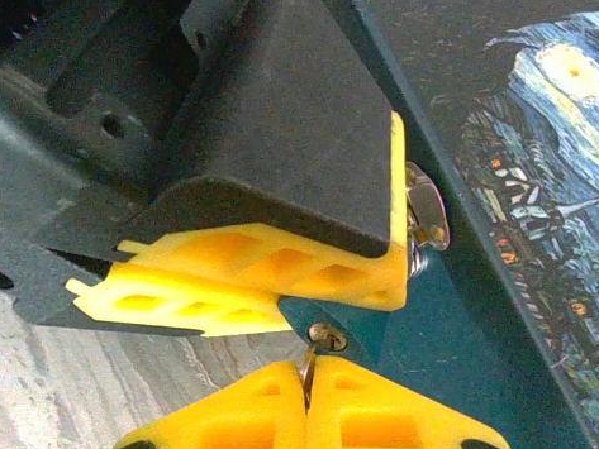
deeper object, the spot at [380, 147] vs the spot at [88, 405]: spot at [88, 405]
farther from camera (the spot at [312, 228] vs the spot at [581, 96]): spot at [581, 96]
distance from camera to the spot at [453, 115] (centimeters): 11.6
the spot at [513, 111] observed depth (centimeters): 12.4
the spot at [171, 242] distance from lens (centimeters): 6.4
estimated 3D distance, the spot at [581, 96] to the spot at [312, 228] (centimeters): 11.2
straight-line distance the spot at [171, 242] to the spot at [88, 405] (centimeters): 9.3
